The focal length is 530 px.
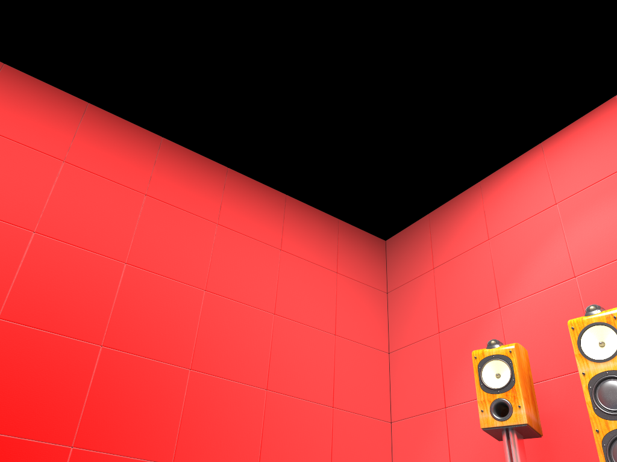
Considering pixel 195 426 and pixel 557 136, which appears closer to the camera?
pixel 195 426

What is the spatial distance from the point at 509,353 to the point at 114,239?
7.21ft

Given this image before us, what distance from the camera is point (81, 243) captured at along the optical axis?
2.95m

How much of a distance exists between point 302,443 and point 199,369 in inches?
30.7

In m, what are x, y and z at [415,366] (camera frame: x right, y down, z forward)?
(0.73, 0.93, 3.67)

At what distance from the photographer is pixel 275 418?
317 centimetres

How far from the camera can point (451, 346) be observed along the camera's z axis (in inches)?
136

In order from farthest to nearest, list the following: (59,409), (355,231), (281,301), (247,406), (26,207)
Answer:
1. (355,231)
2. (281,301)
3. (247,406)
4. (26,207)
5. (59,409)

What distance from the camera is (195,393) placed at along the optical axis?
2.95 meters

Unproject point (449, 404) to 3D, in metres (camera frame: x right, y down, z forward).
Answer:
(0.87, 1.07, 3.30)

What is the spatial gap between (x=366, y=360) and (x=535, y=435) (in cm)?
153

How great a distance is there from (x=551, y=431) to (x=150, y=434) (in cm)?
203

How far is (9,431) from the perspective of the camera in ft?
7.81

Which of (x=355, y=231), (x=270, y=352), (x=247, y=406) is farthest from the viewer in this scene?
(x=355, y=231)

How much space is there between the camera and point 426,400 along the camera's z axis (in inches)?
136

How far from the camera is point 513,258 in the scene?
130 inches

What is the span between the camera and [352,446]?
11.1 ft

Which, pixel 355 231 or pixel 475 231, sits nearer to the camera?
pixel 475 231

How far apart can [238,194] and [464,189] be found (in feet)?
5.42

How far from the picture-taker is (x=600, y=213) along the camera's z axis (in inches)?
115

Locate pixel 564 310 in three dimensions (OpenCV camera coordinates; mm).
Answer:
(1379, 430, 2881)

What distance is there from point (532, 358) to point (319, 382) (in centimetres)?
131

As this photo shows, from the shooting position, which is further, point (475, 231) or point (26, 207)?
point (475, 231)
